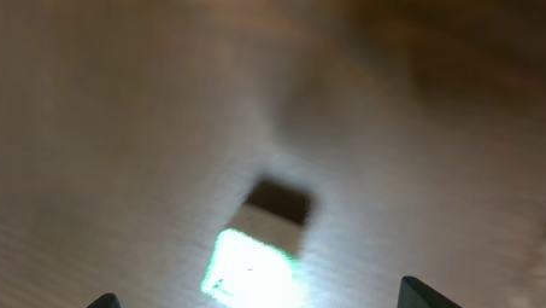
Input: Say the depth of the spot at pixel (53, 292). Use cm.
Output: 19.9
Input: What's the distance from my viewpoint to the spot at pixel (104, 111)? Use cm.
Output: 17.6
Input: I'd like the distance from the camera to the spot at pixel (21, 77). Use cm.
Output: 18.1
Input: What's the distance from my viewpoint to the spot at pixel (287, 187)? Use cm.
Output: 16.7
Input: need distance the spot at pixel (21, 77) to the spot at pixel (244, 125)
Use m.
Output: 0.112
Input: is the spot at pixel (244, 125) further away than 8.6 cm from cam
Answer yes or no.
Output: Yes
